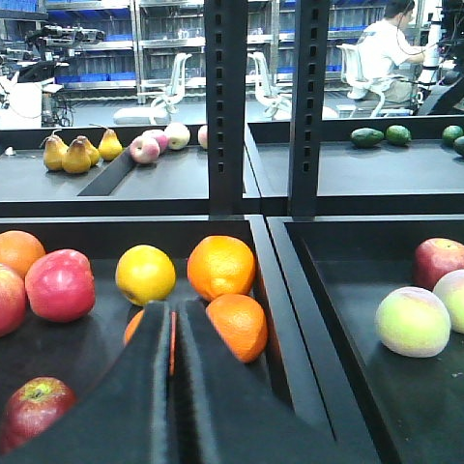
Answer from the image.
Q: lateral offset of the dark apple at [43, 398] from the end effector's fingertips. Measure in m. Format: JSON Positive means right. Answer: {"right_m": -0.104}
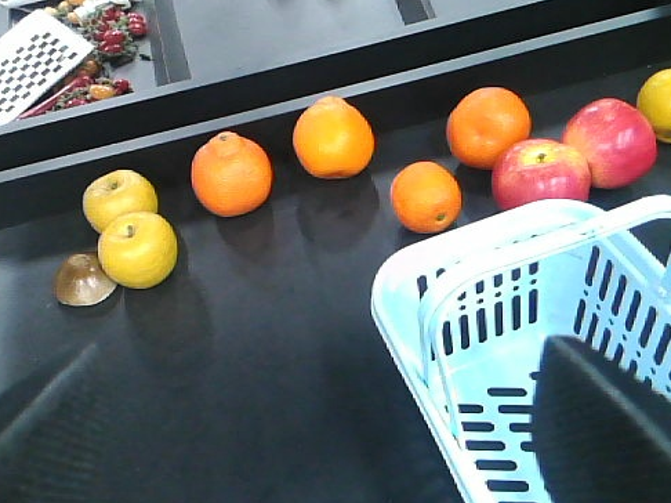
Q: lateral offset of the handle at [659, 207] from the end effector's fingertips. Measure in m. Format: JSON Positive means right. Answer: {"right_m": 0.193}
